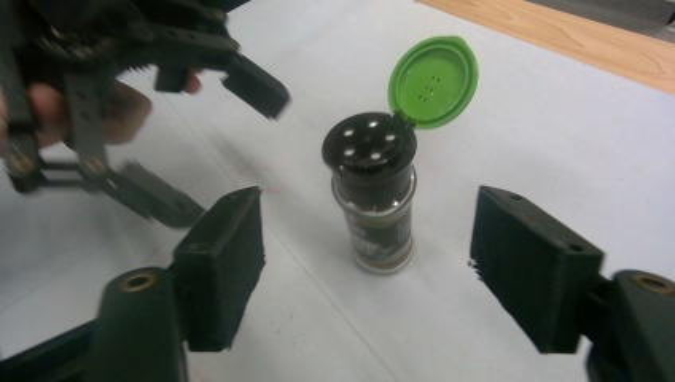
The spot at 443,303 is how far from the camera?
Roughly 208 mm from the viewpoint.
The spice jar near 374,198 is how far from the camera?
Roughly 156 mm from the viewpoint.
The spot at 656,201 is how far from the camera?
Roughly 222 mm from the viewpoint.
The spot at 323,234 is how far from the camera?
Roughly 248 mm from the viewpoint.
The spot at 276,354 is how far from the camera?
Roughly 207 mm from the viewpoint.
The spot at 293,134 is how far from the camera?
Roughly 313 mm from the viewpoint.
